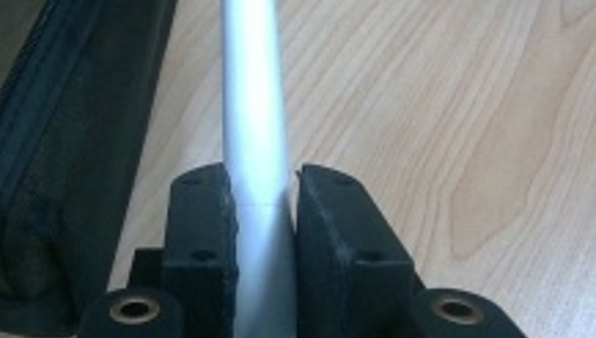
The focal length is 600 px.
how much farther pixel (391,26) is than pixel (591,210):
51 millimetres.
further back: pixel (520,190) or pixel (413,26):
Pixel (413,26).
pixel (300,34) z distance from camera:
263 millimetres.
